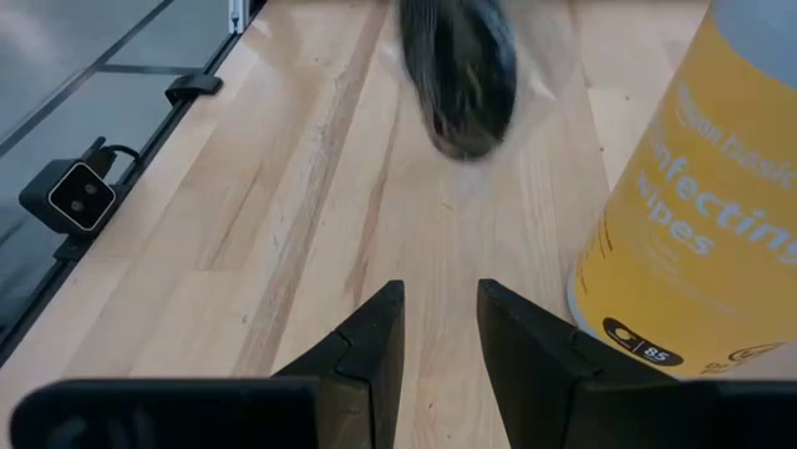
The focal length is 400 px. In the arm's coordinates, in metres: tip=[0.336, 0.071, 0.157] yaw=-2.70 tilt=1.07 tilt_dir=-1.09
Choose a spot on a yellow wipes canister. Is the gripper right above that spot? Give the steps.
Yellow wipes canister: at (681, 288)
Spot straight below the gripper: (440, 440)
Gap right in the image ≈ 0.107 m
Gap up in the image ≈ 0.035 m
Image right, in the arm's axes = (cos(yaw), sin(yaw)) = (cos(-2.70), sin(-2.70)) = (-0.904, -0.427)
Image up, in the arm's axes = (-sin(yaw), cos(yaw)) = (0.427, -0.904)
Move = gap right * image right + gap up * image up = 0.107 * (-0.904, -0.427) + 0.035 * (0.427, -0.904) = (-0.082, -0.077) m
Target = tip + move = (0.336, 0.071) + (-0.082, -0.077) = (0.254, -0.006) m
Length of the move = sqrt((-0.082)^2 + (-0.077)^2) = 0.112 m
Lined up (within 0.02 m)? 0.112 >= 0.02, so no
